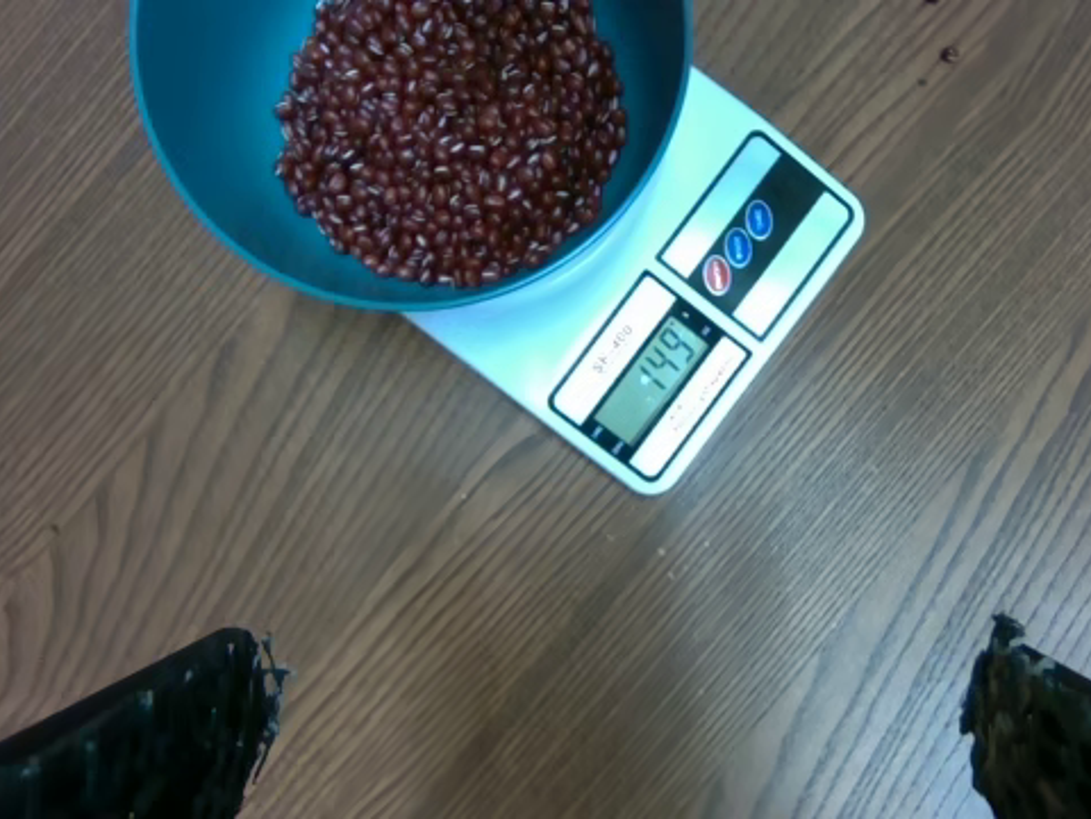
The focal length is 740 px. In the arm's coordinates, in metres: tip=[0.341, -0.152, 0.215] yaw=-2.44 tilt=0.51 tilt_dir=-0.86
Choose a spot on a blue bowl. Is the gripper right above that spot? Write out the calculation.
Blue bowl: at (212, 46)
Spot straight below the gripper: (628, 518)
Gap right in the image ~ -0.141 m
Gap up in the image ~ 0.162 m
Image right, in the arm's axes = (cos(yaw), sin(yaw)) = (cos(-2.44), sin(-2.44)) = (-0.764, -0.645)
Image up, in the arm's axes = (-sin(yaw), cos(yaw)) = (0.645, -0.764)
Move = gap right * image right + gap up * image up = -0.141 * (-0.764, -0.645) + 0.162 * (0.645, -0.764) = (0.212, -0.033) m
Target = tip + move = (0.341, -0.152) + (0.212, -0.033) = (0.553, -0.185) m
Length of the move = sqrt(0.212**2 + (-0.033)**2) = 0.215 m
Lined up (within 0.02 m)? 0.215 >= 0.02, so no
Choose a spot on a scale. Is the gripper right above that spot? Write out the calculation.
Scale: at (628, 349)
Spot straight below the gripper: (628, 518)
Gap right in the image ~ -0.001 m
Gap up in the image ~ 0.069 m
Image right, in the arm's axes = (cos(yaw), sin(yaw)) = (cos(-2.44), sin(-2.44)) = (-0.764, -0.645)
Image up, in the arm's axes = (-sin(yaw), cos(yaw)) = (0.645, -0.764)
Move = gap right * image right + gap up * image up = -0.001 * (-0.764, -0.645) + 0.069 * (0.645, -0.764) = (0.045, -0.052) m
Target = tip + move = (0.341, -0.152) + (0.045, -0.052) = (0.386, -0.204) m
Length of the move = sqrt(0.045**2 + (-0.052)**2) = 0.069 m
Lined up (within 0.02 m)? 0.069 >= 0.02, so no
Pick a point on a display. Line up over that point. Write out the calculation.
Display: at (673, 353)
Spot straight below the gripper: (628, 518)
Gap right in the image ~ 0.018 m
Gap up in the image ~ 0.067 m
Image right, in the arm's axes = (cos(yaw), sin(yaw)) = (cos(-2.44), sin(-2.44)) = (-0.764, -0.645)
Image up, in the arm's axes = (-sin(yaw), cos(yaw)) = (0.645, -0.764)
Move = gap right * image right + gap up * image up = 0.018 * (-0.764, -0.645) + 0.067 * (0.645, -0.764) = (0.029, -0.063) m
Target = tip + move = (0.341, -0.152) + (0.029, -0.063) = (0.370, -0.215) m
Length of the move = sqrt(0.029**2 + (-0.063)**2) = 0.069 m
Lined up already (within 0.02 m)? 0.069 >= 0.02, so no
